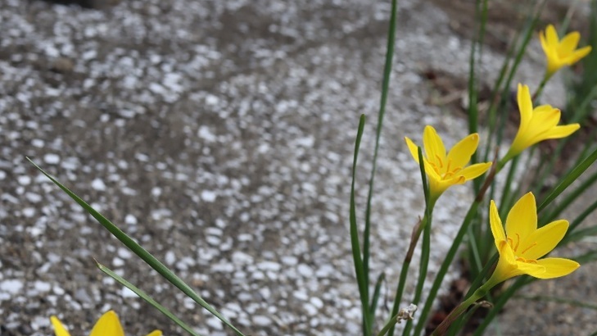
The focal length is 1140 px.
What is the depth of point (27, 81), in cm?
99.6
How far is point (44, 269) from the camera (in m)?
0.782
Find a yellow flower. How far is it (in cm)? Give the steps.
Position in the image: (526, 243)
Edges: (493, 201), (554, 278)
Span in pixels = sqrt((554 - 493)^2 + (278 - 201)^2) = 98 px
Real span: about 4.7 cm
Depth = focal length * real span / span in pixels = 1140 * 4.7 / 98 = 54.7 cm
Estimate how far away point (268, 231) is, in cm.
91.3
